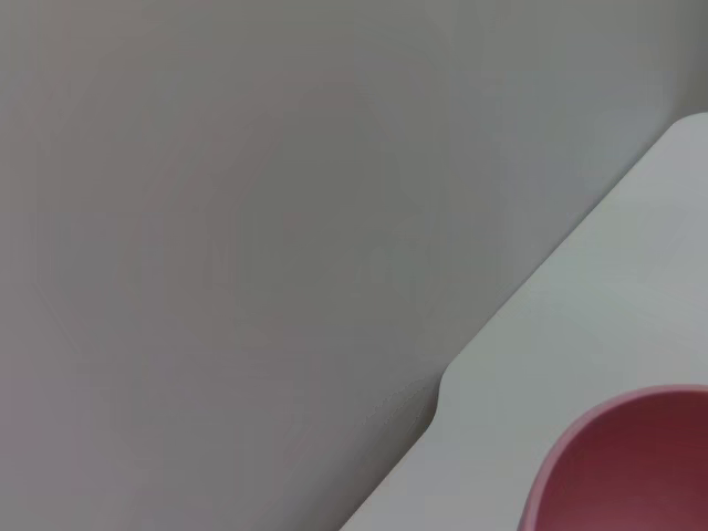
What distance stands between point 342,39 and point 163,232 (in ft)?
0.493

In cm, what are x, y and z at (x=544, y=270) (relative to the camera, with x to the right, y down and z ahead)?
(16.2, 0.2, 55.5)

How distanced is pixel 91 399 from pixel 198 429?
65 mm

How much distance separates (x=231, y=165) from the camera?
34.2cm

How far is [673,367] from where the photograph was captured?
43.3cm

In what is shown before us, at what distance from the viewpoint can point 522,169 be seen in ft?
1.685

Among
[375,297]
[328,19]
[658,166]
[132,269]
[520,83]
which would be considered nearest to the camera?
[132,269]

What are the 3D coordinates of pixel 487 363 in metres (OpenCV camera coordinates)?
(0.103, 0.069, 0.493)

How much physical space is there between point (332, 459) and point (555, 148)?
29.8 cm

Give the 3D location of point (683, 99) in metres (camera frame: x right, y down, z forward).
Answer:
(0.327, -0.165, 0.662)

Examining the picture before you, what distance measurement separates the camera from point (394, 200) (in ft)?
1.399

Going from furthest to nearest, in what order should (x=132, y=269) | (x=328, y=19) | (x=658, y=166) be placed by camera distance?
1. (x=658, y=166)
2. (x=328, y=19)
3. (x=132, y=269)

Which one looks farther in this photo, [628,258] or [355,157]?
[628,258]

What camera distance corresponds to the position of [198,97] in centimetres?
32.2

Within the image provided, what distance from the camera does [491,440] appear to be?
0.437m

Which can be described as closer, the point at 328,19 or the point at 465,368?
the point at 328,19

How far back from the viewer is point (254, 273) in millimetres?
365

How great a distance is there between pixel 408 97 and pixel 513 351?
0.201 meters

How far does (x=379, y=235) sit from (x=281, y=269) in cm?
7.8

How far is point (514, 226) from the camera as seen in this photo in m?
0.523

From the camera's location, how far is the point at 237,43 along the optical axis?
331 millimetres

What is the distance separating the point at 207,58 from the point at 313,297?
147 millimetres

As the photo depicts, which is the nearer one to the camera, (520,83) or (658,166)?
(520,83)
